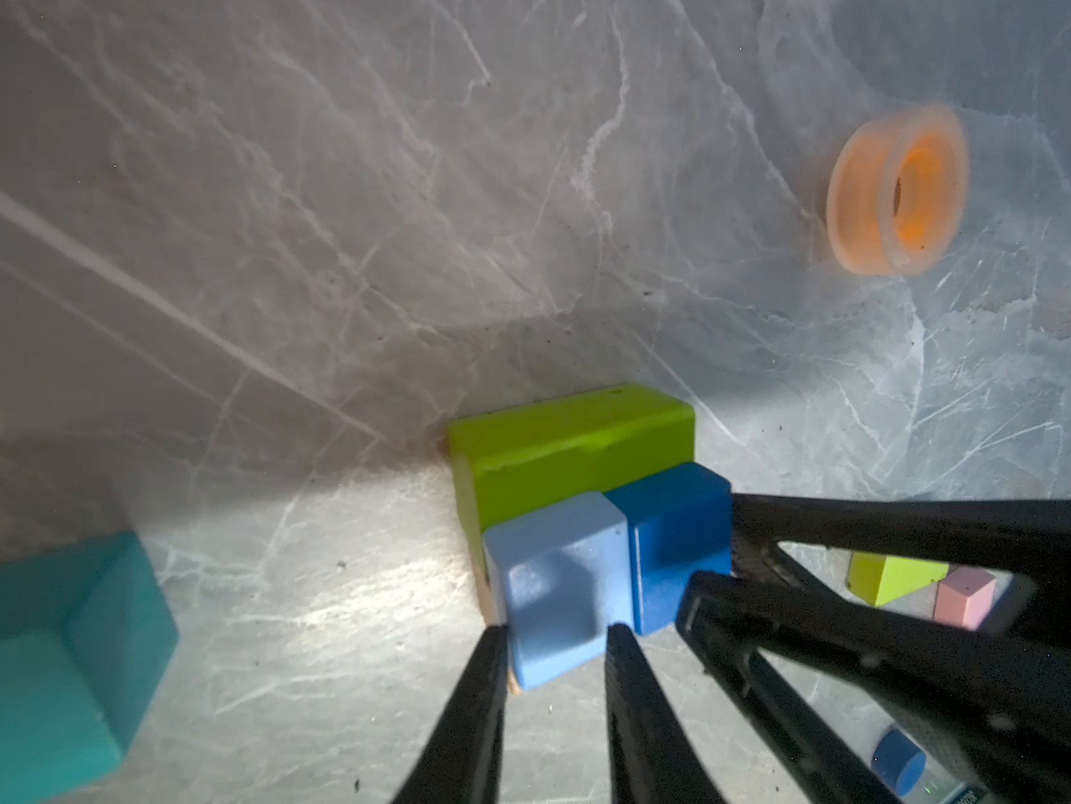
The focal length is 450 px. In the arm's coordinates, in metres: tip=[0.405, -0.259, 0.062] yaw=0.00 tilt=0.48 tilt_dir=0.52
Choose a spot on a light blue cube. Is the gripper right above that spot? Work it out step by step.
Light blue cube: at (559, 591)
Spot straight below the gripper: (551, 649)
Offset right in the image ≈ 0.002 m
Offset up in the image ≈ 0.012 m
Image right, in the arm's axes = (cos(yaw), sin(yaw)) = (cos(0.00), sin(0.00)) = (1.000, 0.000)
Image up, in the arm's axes = (-sin(yaw), cos(yaw)) = (0.000, 1.000)
Move = offset right × image right + offset up × image up = 0.002 × (1.000, 0.000) + 0.012 × (0.000, 1.000) = (0.002, 0.012) m
New position = tip + move = (0.405, -0.259) + (0.002, 0.012) = (0.407, -0.247) m
Length of the move = √(0.002² + 0.012²) = 0.012 m
Lined up (within 0.02 m)? 0.012 < 0.02, so yes
